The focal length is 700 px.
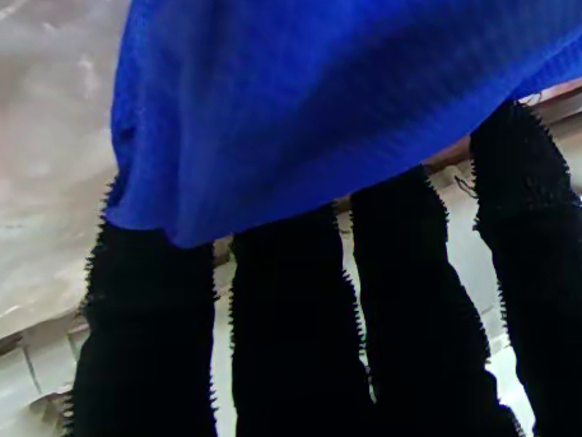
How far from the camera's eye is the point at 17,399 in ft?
0.754

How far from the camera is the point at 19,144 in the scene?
13.5cm

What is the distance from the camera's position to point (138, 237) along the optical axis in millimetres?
113

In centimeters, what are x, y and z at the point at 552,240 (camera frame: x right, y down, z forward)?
(4.0, 0.4, 10.2)

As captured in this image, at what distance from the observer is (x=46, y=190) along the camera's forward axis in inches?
6.05

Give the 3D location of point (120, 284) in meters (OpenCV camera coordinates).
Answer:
(-0.024, 0.009, 0.112)

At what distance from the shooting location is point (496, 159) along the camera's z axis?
0.112 metres

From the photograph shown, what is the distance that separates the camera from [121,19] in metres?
0.115

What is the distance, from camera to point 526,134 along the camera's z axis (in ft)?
0.369

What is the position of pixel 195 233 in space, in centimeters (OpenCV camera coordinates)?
(-1.3, 0.2, 10.5)

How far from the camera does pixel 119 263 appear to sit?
0.113 m

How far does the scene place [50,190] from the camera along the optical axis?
15.4 cm
